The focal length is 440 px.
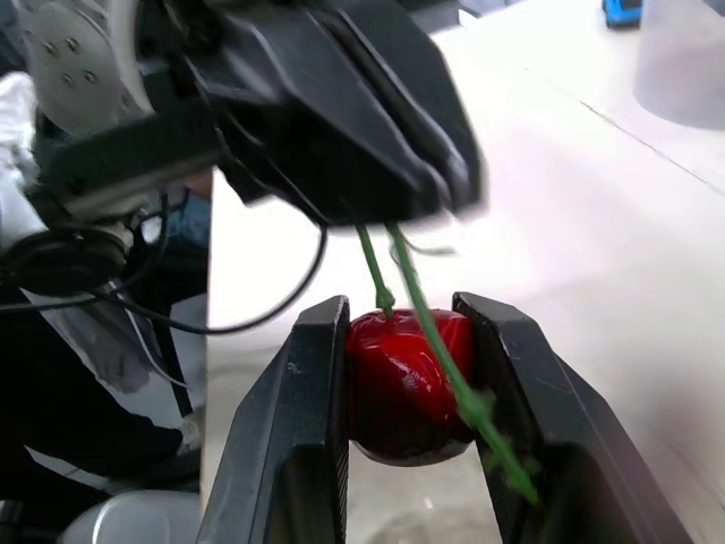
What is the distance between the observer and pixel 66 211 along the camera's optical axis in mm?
113

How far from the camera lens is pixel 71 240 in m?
0.250

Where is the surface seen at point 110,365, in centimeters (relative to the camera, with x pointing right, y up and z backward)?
(-57.0, -20.9, -99.2)

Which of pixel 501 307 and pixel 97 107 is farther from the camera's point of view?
pixel 97 107

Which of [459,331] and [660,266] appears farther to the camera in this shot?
[660,266]

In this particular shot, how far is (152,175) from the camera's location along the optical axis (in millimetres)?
115

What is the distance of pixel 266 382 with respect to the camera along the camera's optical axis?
66 millimetres

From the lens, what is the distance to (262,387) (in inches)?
2.58

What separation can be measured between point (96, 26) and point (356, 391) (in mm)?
164

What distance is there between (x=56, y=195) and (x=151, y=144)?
0.027 meters

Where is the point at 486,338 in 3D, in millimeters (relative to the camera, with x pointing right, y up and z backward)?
(21, -11, -76)

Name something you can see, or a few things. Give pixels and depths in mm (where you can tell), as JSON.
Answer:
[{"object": "red cherry", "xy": [395, 391], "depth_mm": 75}, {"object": "green stems", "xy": [375, 272]}]

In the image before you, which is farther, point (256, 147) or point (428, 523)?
point (428, 523)

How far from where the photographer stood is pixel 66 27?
0.158 m

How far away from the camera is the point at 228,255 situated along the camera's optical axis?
415 mm

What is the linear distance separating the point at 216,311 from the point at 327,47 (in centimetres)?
32.9

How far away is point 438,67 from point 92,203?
0.321 ft

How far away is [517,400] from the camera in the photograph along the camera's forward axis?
62 mm
